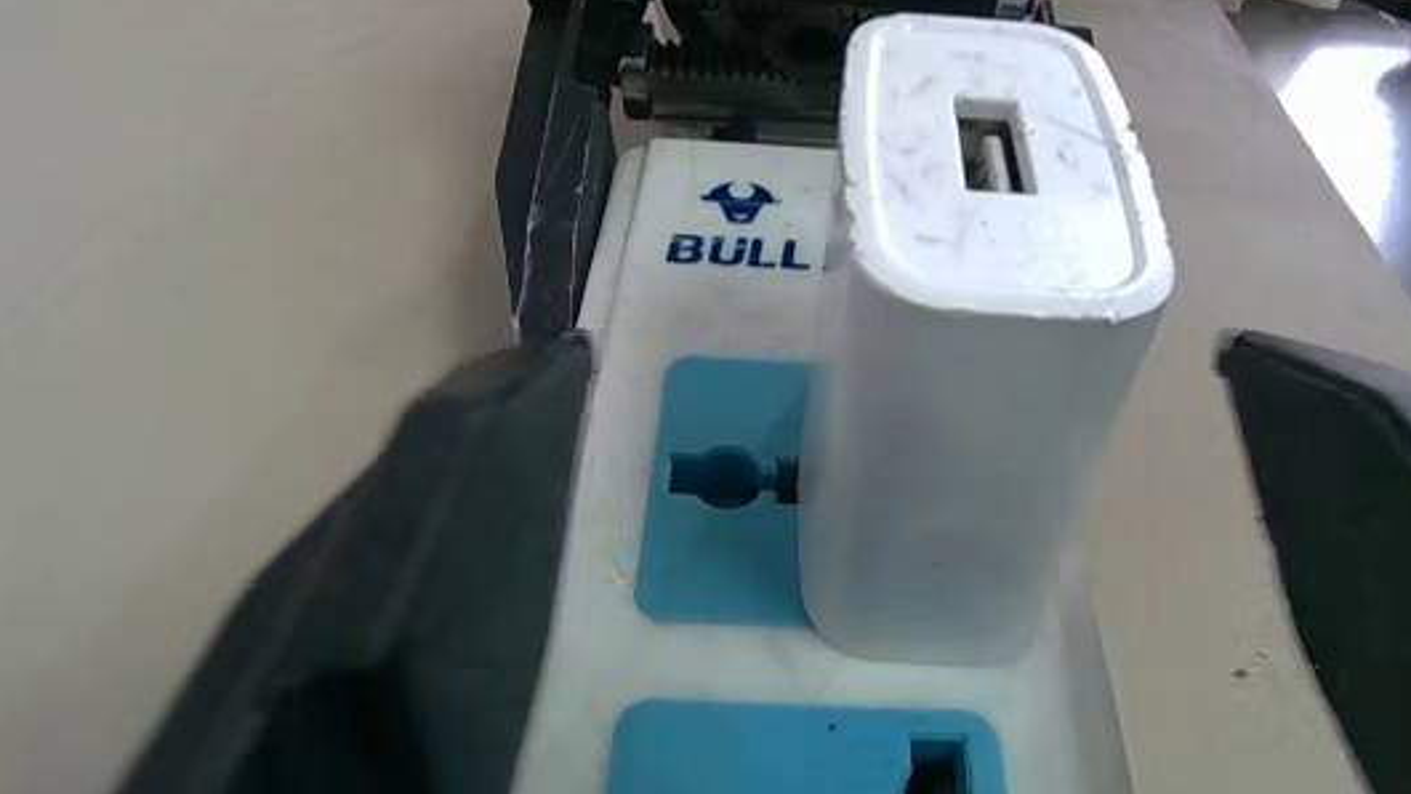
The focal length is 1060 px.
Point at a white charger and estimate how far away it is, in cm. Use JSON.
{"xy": [997, 283], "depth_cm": 7.3}
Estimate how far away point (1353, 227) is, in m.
0.216
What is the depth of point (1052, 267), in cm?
7.5
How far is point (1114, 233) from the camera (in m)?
0.078
